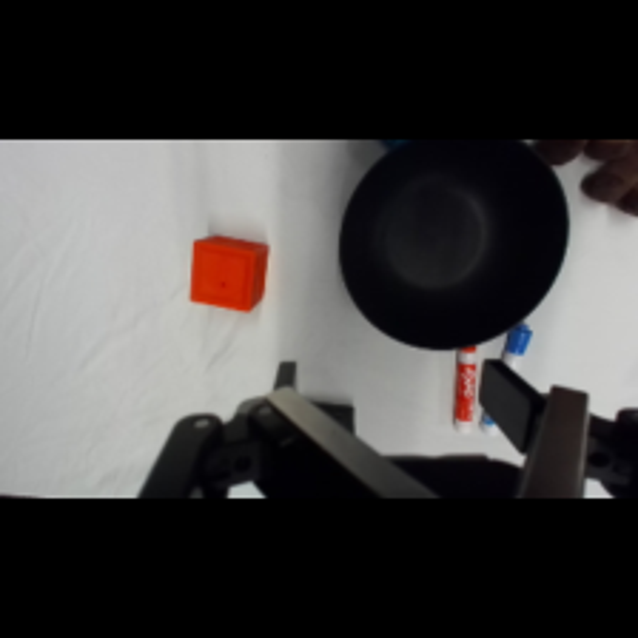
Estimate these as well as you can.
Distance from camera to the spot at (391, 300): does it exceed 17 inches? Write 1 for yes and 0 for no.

0

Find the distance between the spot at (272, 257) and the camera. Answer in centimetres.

approx. 34.5 centimetres

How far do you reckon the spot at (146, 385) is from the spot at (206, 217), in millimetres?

approx. 206 millimetres

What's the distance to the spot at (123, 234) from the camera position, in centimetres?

approx. 34.8 centimetres

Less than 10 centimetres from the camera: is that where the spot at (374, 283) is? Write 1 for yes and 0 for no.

0

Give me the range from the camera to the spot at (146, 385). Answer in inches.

approx. 15.7 inches

